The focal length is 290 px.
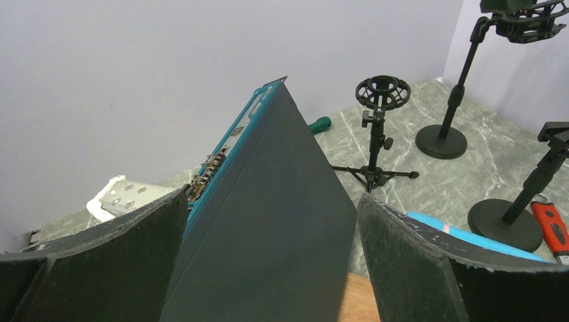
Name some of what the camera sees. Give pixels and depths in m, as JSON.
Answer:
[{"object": "dark upright panel", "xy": [268, 221], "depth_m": 0.321}]

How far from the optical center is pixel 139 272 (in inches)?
3.84

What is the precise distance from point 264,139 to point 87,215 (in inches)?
21.33

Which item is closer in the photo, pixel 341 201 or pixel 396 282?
pixel 396 282

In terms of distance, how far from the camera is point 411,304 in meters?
0.089

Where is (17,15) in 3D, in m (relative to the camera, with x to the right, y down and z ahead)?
(-0.398, -0.221, 0.430)

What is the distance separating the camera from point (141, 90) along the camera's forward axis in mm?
565

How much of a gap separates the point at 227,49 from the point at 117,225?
1.814ft

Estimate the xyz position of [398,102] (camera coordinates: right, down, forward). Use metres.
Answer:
(0.196, -0.103, 0.494)

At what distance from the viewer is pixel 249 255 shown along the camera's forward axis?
0.289m

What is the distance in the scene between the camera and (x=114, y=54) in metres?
0.509

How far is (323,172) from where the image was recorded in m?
0.446

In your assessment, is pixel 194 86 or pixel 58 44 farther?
pixel 194 86

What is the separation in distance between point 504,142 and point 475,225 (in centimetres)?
27.4

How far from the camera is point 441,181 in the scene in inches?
23.63

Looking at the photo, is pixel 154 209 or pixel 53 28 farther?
pixel 53 28

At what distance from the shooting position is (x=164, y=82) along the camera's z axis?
57.3 cm

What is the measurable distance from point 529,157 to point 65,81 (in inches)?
36.63
